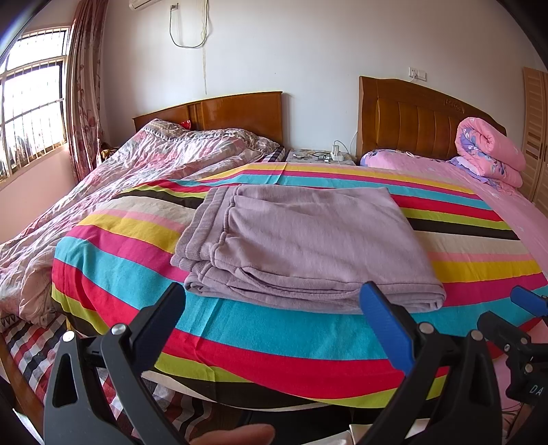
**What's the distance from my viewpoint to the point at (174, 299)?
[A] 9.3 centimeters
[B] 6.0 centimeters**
[A] 9.3 centimeters

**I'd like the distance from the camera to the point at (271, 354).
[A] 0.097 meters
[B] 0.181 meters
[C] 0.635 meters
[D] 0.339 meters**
[B] 0.181 meters

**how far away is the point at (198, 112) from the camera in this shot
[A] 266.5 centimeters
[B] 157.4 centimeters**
[B] 157.4 centimeters

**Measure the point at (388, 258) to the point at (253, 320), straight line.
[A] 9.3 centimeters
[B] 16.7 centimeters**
[B] 16.7 centimeters

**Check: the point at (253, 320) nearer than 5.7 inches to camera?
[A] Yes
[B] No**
[B] No

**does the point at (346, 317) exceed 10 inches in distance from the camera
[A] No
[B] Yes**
[A] No

